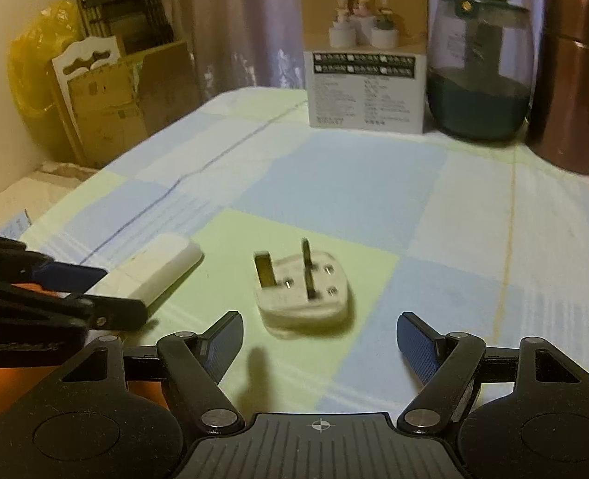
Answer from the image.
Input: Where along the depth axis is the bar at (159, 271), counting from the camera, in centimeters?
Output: Roughly 21.2 centimeters from the viewpoint.
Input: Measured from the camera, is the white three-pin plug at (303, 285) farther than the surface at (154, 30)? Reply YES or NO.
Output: NO
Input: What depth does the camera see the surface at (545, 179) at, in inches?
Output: I'd say 10.7 inches.
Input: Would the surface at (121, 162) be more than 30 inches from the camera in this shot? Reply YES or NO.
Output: NO
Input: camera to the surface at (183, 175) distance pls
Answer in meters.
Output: Maybe 0.344 meters.
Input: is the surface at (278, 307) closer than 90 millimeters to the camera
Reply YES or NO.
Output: NO
